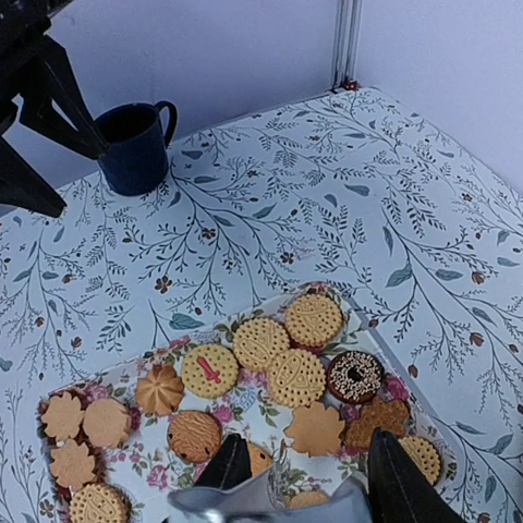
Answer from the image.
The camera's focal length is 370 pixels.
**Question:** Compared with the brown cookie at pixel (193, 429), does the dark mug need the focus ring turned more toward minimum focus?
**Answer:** No.

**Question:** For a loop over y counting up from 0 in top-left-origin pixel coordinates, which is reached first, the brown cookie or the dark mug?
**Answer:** The dark mug.

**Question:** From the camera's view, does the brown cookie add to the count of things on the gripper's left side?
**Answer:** Yes.

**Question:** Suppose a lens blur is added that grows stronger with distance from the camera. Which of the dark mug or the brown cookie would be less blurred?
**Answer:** The brown cookie.

